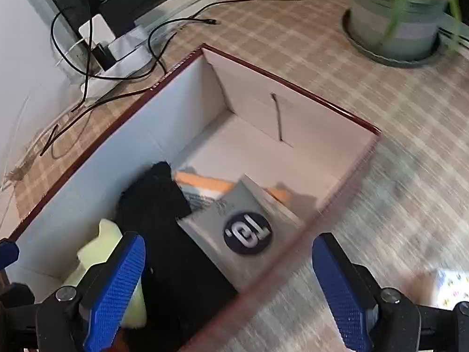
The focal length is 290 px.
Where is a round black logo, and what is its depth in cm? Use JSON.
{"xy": [248, 233], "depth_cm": 21.1}
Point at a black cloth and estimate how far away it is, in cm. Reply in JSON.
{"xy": [185, 289], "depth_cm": 19.2}
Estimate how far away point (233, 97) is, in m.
0.314
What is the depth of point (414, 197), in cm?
24.1
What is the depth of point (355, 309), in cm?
6.9
